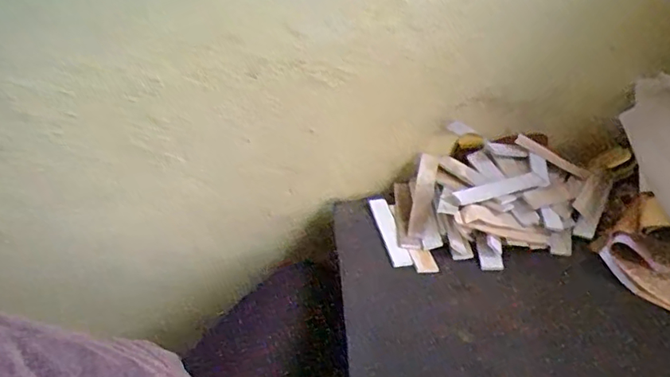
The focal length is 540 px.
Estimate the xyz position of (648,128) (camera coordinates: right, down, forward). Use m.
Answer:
(0.317, -0.061, 0.542)

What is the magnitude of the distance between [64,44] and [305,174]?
28.0 centimetres

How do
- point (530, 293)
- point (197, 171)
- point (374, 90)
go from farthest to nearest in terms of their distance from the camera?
point (197, 171) → point (374, 90) → point (530, 293)

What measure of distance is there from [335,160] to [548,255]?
0.250m

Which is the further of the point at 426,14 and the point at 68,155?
the point at 68,155

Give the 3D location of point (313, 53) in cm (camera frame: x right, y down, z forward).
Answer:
(-2.1, -13.2, 52.6)

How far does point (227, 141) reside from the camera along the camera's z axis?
60.1 cm

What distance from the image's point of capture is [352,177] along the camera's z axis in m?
0.635

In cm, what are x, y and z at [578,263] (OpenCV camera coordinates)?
(24.0, 7.4, 52.9)

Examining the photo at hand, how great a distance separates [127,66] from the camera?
52.0 centimetres

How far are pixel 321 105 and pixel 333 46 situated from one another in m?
0.070

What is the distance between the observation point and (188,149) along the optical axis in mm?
604

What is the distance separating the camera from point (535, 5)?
1.740ft

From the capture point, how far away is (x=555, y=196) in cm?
56.9

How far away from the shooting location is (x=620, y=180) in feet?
2.046

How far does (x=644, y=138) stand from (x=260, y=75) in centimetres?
39.3

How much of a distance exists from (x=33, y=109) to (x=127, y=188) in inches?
5.06

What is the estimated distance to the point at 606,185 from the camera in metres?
0.610

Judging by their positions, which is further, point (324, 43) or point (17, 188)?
point (17, 188)

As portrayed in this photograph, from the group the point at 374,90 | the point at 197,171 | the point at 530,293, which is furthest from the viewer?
the point at 197,171

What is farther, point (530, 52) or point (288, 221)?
point (288, 221)

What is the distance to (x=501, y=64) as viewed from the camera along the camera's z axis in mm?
562

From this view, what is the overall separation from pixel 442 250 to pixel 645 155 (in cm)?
22.4
